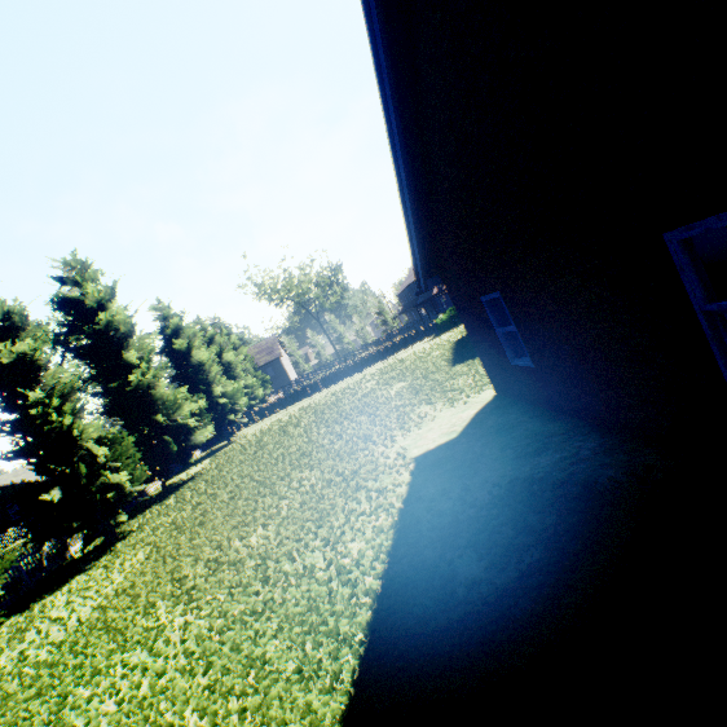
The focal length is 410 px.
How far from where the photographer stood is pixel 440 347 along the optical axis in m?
26.1

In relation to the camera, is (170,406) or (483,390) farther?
(170,406)

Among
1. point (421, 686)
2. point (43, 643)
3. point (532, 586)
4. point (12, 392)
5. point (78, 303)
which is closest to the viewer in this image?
point (421, 686)

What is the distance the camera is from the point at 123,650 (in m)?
6.39

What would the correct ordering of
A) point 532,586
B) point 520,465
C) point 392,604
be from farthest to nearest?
point 520,465 → point 392,604 → point 532,586

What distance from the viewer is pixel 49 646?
8.16 meters

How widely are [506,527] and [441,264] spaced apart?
6.89 m

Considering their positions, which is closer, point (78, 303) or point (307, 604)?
point (307, 604)

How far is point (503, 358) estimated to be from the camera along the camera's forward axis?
368 inches

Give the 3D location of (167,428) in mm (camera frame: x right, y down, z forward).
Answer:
(-11150, 3761, 22985)

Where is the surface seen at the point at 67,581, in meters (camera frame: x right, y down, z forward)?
(-9.49, 7.02, 12.74)

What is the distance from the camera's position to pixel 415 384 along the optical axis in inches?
680

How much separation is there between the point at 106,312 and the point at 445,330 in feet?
81.5

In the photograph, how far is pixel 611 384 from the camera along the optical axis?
5885 millimetres

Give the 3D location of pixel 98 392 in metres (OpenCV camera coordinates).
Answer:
(-13.92, 1.58, 21.17)

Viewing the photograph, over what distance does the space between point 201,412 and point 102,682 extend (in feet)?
59.0

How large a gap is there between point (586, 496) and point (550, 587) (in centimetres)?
150

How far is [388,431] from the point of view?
11.9 meters

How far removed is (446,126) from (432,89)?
580 millimetres

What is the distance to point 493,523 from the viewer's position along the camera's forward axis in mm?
5279

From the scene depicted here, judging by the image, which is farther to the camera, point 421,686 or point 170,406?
point 170,406

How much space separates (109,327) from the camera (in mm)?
21214

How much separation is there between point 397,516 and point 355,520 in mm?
1030
